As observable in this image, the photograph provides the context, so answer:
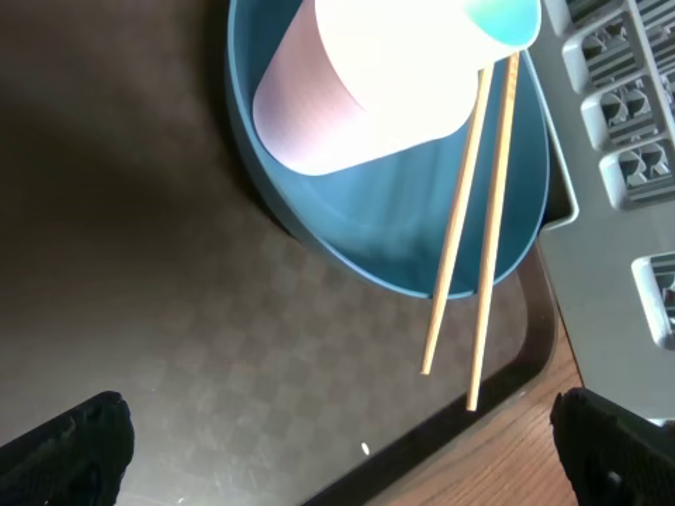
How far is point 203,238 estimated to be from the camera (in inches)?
8.03

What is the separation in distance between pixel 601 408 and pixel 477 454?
21.9 centimetres

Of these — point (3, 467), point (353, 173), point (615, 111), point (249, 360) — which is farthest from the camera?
point (615, 111)

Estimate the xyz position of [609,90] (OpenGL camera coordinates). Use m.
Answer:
(0.169, 0.101, -0.280)

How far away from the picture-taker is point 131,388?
17.8cm

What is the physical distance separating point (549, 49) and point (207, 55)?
0.220m

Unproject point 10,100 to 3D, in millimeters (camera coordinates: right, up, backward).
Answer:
(-125, 58, -173)

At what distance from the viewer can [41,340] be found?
0.166 metres

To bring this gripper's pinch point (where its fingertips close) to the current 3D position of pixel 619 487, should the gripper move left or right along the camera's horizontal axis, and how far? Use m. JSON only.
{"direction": "right", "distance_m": 0.045}

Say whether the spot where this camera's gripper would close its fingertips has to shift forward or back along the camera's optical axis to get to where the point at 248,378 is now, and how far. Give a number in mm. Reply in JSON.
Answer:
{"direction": "forward", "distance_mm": 109}

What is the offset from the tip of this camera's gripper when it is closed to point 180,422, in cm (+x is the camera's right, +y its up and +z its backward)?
(-6.4, -3.5, -9.1)

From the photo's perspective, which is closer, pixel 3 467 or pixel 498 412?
pixel 3 467

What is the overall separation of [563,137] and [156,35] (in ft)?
0.836

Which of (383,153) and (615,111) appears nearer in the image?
(383,153)

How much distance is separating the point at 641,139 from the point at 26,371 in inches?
13.19

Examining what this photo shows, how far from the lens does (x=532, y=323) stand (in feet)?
1.025

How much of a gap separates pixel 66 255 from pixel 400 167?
0.179 m

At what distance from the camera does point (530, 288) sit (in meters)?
0.314

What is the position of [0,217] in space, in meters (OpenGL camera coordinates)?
(-0.123, 0.013, -0.165)

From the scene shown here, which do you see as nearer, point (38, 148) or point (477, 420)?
point (38, 148)

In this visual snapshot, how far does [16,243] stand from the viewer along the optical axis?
16.6cm

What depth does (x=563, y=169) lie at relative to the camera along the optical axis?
310mm

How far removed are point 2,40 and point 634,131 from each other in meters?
0.327

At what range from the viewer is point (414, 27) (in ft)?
0.556

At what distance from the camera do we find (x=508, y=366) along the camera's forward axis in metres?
0.294

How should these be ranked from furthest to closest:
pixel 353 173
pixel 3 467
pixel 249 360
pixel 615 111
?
pixel 615 111, pixel 353 173, pixel 249 360, pixel 3 467

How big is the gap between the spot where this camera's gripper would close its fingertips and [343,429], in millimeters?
141
